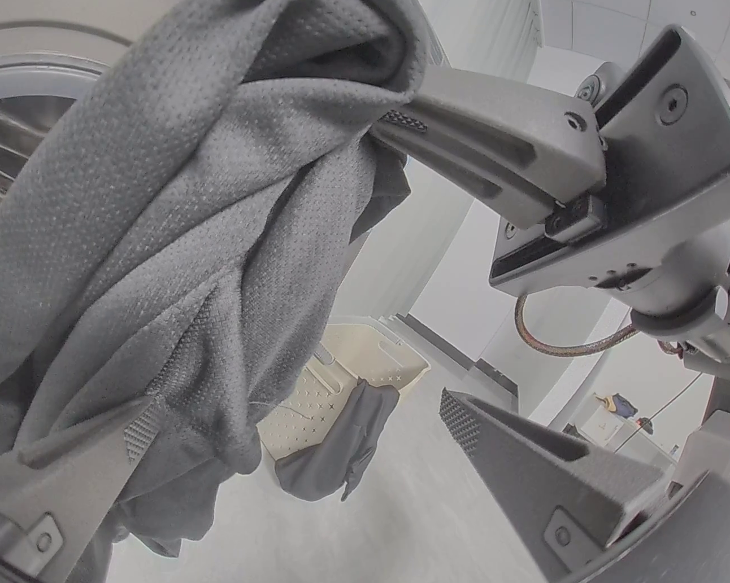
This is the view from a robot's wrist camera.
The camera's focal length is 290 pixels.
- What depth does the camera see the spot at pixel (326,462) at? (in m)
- 0.566 m
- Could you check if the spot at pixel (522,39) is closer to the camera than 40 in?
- No
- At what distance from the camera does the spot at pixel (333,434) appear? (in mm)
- 567 mm
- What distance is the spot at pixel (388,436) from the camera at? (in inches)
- 42.4 in
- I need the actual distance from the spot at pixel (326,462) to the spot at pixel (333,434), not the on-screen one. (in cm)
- 6.6 cm
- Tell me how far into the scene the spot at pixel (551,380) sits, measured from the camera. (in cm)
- 169.9 cm
